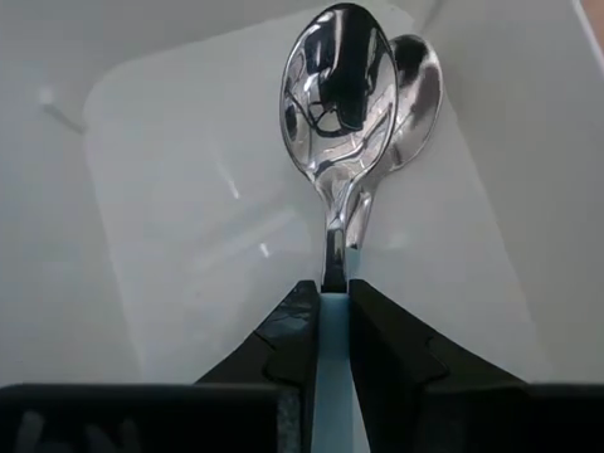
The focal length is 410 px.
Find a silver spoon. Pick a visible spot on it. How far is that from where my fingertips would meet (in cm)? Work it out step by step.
Where the fingertips would meet: pixel (325, 301), depth ≈ 11.0 cm
Silver spoon: pixel (339, 81), depth ≈ 10.7 cm
Forward = object depth - fingertip depth = 10.7 - 11.0 = -0.3 cm
Right of the fingertips ≈ 0.3 cm
Down from the fingertips ≈ -5.8 cm
Total distance = √(forward² + right² + down²) = √((-0.3)² + 0.3² + (-5.8)²) = 5.8 cm
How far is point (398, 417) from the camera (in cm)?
6.7
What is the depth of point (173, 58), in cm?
14.7
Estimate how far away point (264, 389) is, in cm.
3.5
